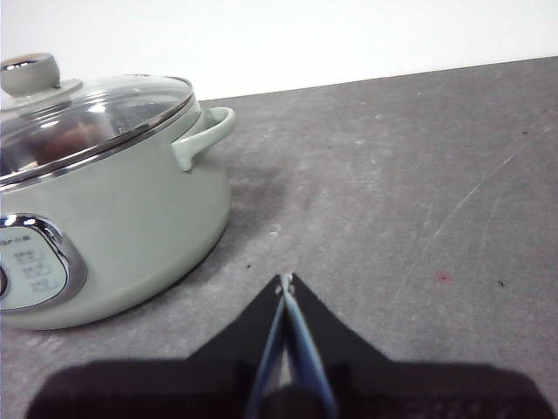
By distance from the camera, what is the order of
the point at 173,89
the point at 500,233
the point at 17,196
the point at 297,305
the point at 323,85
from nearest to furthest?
the point at 297,305
the point at 17,196
the point at 500,233
the point at 173,89
the point at 323,85

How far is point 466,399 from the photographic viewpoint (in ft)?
0.173

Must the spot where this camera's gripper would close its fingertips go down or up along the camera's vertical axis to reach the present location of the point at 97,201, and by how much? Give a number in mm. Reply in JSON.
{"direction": "up", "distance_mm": 31}

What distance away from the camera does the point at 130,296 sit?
29.9 centimetres

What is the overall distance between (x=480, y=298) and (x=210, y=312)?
0.196 metres

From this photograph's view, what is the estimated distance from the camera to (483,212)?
342mm

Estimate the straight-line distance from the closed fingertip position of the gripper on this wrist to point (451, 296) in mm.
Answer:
185

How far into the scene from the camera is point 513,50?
0.657m

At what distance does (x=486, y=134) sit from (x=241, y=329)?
45.6 cm

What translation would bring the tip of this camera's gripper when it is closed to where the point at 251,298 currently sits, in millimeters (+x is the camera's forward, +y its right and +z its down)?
(179, -27, 46)

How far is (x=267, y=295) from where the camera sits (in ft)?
0.365

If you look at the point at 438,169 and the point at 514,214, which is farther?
the point at 438,169

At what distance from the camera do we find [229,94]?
841 millimetres

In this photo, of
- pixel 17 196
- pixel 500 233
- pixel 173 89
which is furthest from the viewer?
pixel 173 89

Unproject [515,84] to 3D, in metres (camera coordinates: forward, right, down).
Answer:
(0.571, 0.332, -0.179)

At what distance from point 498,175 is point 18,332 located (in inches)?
18.01

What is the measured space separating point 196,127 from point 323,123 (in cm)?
31.3

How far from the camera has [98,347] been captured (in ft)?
0.986

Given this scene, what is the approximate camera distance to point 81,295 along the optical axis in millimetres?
281

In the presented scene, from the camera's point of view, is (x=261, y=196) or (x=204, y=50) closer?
(x=261, y=196)

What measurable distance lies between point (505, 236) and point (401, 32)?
49.9cm

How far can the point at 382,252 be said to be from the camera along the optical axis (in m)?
0.327

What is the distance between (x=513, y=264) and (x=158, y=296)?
0.924 ft

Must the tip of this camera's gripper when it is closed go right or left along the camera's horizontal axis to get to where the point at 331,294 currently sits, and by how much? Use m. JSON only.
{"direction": "right", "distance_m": 0.035}

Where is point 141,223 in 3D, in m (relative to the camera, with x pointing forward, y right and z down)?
(0.285, -0.104, 0.011)

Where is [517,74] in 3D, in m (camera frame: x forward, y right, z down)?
(0.600, 0.352, -0.203)

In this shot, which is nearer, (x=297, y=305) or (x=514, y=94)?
(x=297, y=305)
